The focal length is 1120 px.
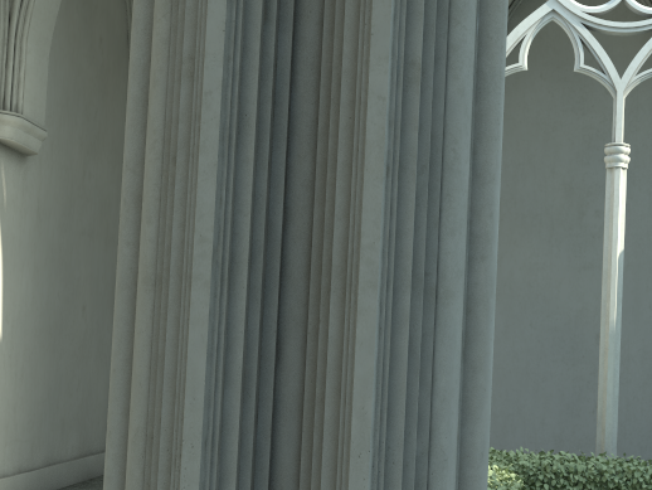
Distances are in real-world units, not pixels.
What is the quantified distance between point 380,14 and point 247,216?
598 mm

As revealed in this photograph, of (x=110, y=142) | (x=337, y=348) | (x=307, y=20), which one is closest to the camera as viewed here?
(x=337, y=348)

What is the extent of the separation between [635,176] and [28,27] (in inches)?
329

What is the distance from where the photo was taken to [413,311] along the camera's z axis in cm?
280

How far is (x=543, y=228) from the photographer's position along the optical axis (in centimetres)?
1551

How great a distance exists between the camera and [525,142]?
15.7 meters

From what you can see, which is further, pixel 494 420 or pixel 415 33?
pixel 494 420

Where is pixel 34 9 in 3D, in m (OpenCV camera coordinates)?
(-3.01, -2.43, 11.76)

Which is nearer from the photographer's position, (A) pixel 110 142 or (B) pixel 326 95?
(B) pixel 326 95

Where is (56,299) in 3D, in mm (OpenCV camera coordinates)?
(-3218, 650, 13401)

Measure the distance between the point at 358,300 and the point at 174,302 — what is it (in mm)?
479

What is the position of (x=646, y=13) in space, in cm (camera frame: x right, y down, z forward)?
(328, -237, 1147)

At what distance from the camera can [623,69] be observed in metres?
15.6

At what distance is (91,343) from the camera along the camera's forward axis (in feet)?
48.3

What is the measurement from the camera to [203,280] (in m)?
2.75

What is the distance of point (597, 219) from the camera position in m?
15.4

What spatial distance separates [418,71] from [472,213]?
42 centimetres

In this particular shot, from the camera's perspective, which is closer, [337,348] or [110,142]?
[337,348]

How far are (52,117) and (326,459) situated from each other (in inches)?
434

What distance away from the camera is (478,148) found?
118 inches

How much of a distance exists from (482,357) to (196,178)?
0.88m

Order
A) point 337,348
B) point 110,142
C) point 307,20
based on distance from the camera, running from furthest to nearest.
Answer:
point 110,142 → point 307,20 → point 337,348

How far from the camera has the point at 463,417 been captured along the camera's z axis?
293cm
